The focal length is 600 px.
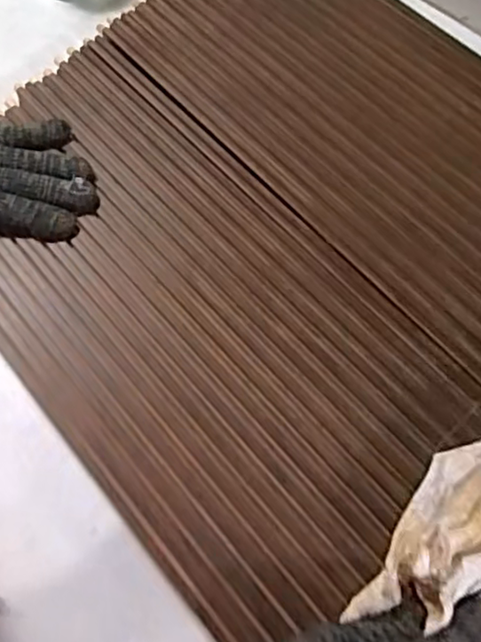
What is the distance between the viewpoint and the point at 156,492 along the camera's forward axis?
0.417 metres

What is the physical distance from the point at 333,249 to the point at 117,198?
0.560 ft

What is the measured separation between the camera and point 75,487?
456mm

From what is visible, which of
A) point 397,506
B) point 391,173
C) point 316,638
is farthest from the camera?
point 391,173

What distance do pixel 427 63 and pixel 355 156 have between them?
5.02 inches

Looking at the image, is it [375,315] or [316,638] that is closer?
[316,638]

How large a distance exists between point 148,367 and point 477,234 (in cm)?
27.1

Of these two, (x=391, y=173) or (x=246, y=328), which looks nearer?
(x=246, y=328)

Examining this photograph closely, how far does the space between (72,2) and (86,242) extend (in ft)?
1.032

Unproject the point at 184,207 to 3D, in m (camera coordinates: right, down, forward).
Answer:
(-0.045, -0.091, 0.469)

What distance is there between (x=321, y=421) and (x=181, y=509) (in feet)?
0.349

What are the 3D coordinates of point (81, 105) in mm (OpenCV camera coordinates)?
(-138, -186, 485)

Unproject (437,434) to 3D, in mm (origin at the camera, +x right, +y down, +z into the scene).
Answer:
(122, 63, 450)

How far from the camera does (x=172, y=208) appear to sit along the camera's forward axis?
1.536 ft

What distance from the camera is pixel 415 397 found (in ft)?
1.501

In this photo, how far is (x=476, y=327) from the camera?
1.564ft

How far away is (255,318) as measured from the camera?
1.501 feet

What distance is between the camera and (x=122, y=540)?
45.2 cm

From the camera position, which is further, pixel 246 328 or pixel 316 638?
pixel 246 328

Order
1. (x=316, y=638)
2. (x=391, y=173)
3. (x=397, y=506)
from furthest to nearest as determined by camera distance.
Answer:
1. (x=391, y=173)
2. (x=397, y=506)
3. (x=316, y=638)

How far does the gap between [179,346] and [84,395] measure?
0.073m

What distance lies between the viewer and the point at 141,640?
441 mm

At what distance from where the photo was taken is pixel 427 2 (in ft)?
2.087
